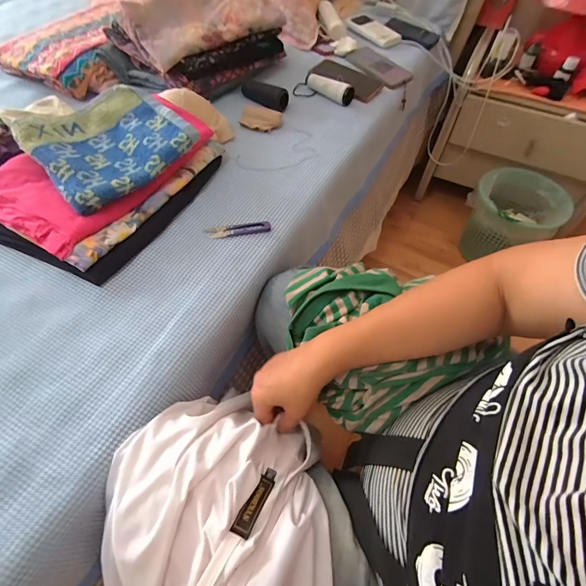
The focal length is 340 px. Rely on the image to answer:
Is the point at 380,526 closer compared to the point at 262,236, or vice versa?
the point at 380,526

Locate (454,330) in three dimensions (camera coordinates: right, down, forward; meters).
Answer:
(0.169, 0.039, 0.359)

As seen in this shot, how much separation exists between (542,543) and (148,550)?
31.3 cm

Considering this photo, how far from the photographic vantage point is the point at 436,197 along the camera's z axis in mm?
1249

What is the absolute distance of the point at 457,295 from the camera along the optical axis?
35.2 cm

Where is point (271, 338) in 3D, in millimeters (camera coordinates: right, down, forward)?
(-32, 70, 520)

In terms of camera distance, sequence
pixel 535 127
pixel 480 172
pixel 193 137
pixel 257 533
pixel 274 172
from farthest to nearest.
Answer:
pixel 480 172 → pixel 535 127 → pixel 274 172 → pixel 193 137 → pixel 257 533

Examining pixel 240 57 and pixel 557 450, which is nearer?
pixel 557 450

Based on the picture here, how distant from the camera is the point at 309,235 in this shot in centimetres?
62.8

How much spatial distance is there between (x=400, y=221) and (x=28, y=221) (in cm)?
108.2

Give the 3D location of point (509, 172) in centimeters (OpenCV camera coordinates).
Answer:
(64.1, -35.6, 101.6)

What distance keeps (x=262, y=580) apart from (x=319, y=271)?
34.5 centimetres

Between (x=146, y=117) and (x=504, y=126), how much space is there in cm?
97.1

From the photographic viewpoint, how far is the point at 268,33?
2.370 feet

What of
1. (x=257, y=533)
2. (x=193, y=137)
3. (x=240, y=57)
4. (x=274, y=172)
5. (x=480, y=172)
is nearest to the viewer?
(x=257, y=533)

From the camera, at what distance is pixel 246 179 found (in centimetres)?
59.8

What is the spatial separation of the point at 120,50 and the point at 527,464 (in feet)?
2.945

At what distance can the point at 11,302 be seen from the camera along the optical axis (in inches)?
17.46

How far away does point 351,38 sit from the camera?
86.2 cm

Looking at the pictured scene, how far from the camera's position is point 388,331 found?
364 millimetres

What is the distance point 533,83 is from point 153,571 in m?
1.342

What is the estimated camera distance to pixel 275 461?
374 mm
